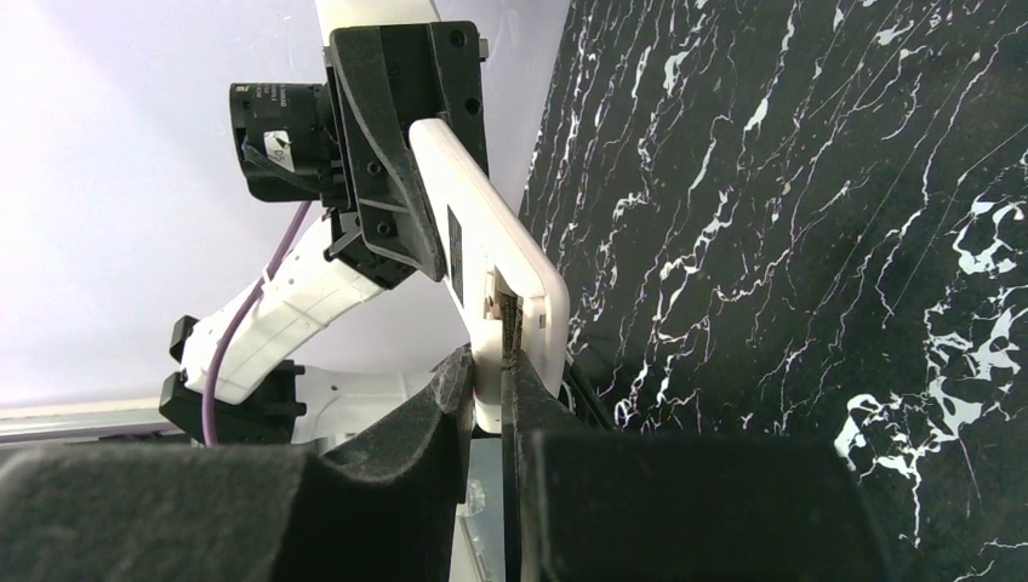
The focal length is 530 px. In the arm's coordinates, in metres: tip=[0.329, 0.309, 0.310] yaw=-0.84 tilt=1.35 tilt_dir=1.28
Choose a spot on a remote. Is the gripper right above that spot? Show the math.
Remote: at (485, 218)
Where the gripper would land: (1023, 353)
Offset right in the picture: about -0.004 m
Offset up in the picture: about 0.042 m
Picture right, in the arm's axes = (cos(yaw), sin(yaw)) = (cos(-0.84), sin(-0.84)) = (0.667, -0.745)
Picture up, in the arm's axes = (-sin(yaw), cos(yaw)) = (0.745, 0.667)
Move = offset right * picture right + offset up * picture up = -0.004 * (0.667, -0.745) + 0.042 * (0.745, 0.667) = (0.029, 0.031) m
Target = tip + move = (0.329, 0.309) + (0.029, 0.031) = (0.358, 0.340) m
Length of the move = sqrt(0.029^2 + 0.031^2) = 0.042 m
Lined up (within 0.02 m)? 0.042 >= 0.02, so no
